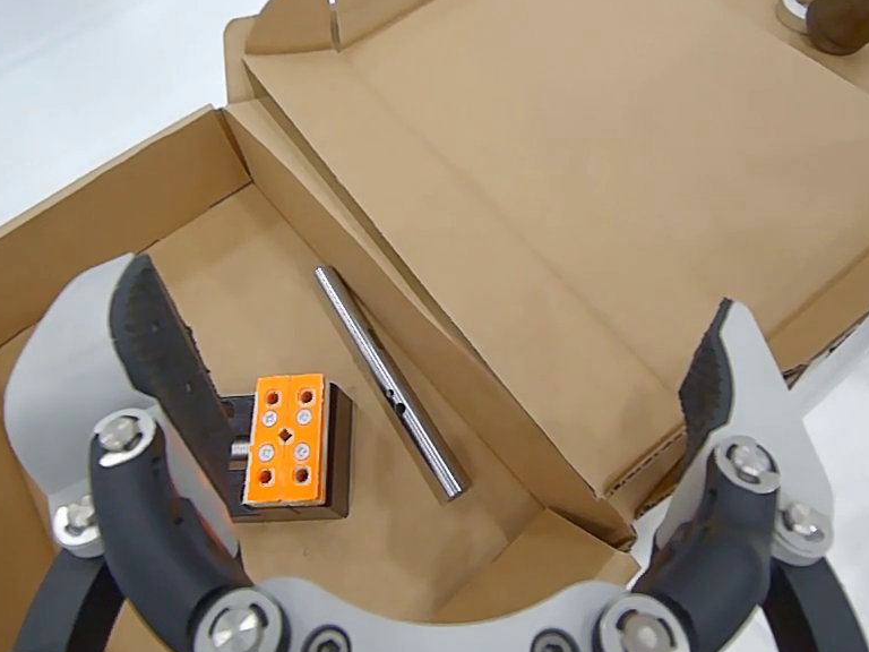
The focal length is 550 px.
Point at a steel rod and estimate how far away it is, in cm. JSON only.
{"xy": [393, 380], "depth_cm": 28.7}
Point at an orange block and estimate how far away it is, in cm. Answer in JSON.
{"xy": [285, 440], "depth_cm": 23.7}
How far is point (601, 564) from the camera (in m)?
0.186
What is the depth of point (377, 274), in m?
0.266
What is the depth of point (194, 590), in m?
0.068
